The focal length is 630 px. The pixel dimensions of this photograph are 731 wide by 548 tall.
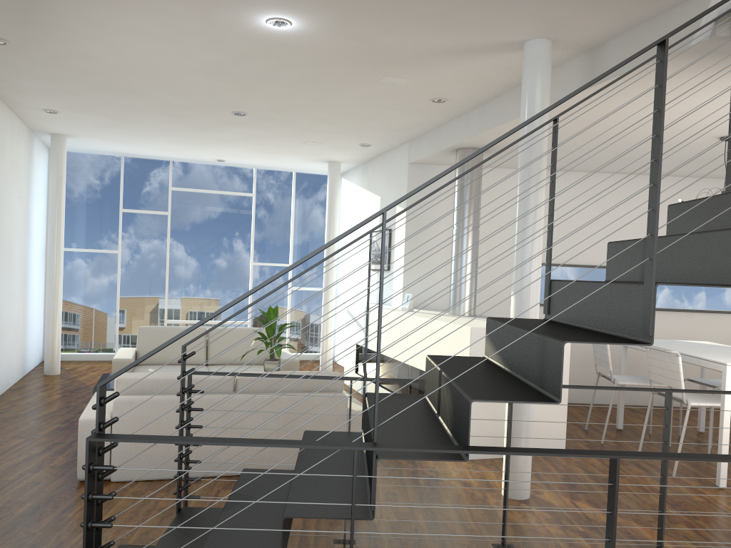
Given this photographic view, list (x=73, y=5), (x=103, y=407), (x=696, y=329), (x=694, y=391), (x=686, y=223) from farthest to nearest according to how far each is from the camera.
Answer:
(x=696, y=329), (x=73, y=5), (x=694, y=391), (x=686, y=223), (x=103, y=407)

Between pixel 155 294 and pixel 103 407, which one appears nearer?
pixel 103 407

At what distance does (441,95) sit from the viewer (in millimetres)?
4377

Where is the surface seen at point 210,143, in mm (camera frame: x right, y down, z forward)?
(-1571, -1493, 6401)

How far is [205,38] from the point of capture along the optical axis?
11.4 feet

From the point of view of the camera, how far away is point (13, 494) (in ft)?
10.2

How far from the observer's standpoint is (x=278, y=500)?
2.26 meters

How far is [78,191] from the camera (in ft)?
24.0

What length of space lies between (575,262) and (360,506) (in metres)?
4.75

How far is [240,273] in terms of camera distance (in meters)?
7.92

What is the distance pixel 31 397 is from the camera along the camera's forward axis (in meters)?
5.27

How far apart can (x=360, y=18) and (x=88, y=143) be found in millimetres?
4615

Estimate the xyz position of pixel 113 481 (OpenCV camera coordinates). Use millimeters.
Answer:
(-1322, 1002, 3324)

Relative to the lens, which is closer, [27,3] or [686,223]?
[686,223]

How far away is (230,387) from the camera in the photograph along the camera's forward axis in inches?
140

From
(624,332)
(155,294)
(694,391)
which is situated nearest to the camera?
(624,332)

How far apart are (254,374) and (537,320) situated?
3.89ft

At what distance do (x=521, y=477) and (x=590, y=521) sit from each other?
40 cm

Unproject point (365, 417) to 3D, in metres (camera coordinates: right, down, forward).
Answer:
(0.00, 0.49, 2.43)

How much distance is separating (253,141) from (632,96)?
378cm

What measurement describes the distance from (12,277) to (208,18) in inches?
142

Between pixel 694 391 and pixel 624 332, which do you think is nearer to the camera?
pixel 624 332

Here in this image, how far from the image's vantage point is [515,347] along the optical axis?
2.16m
